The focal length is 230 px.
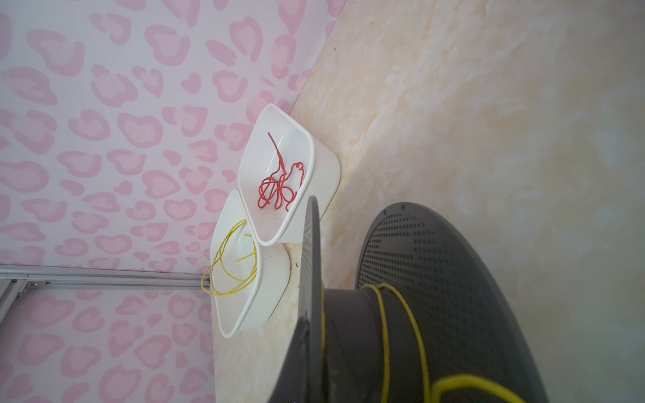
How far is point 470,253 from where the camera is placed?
0.091 metres

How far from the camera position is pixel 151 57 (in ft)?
1.279

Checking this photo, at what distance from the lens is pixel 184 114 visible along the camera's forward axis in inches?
17.95

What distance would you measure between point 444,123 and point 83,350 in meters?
0.778

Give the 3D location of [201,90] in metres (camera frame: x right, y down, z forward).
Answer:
(-0.220, -0.203, 0.442)

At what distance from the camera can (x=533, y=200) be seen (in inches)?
6.23

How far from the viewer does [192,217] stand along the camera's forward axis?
598 millimetres

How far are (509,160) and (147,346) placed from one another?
766 millimetres

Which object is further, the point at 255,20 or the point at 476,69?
the point at 255,20

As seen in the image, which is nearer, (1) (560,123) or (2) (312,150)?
(1) (560,123)

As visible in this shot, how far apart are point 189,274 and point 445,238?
78.1cm

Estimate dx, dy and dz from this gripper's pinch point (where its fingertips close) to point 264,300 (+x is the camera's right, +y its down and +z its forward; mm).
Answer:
(-73, 88, 245)

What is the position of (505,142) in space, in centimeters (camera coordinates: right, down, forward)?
(15.2, -4.4, 17.9)

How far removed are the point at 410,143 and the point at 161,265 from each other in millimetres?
718

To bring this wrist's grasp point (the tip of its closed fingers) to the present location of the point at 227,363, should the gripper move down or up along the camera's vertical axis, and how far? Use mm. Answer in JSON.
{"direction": "down", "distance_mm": 263}

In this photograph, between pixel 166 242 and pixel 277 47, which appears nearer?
pixel 277 47

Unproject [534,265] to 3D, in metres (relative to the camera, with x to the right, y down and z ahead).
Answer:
(0.148, 0.040, 0.151)

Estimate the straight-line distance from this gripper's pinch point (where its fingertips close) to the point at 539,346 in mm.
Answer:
154

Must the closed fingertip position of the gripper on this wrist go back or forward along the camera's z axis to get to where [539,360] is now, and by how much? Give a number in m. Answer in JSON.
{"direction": "forward", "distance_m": 0.047}

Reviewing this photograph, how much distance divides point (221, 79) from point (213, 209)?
305 mm

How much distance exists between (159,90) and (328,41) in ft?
1.072

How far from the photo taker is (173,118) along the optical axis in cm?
45.3

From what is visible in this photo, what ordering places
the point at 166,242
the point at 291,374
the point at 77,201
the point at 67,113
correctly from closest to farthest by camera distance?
the point at 291,374, the point at 67,113, the point at 77,201, the point at 166,242

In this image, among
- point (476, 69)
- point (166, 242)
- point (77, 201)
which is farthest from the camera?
point (166, 242)

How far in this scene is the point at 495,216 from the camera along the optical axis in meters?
0.173

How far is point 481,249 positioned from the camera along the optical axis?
6.92 inches

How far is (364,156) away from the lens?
294 millimetres
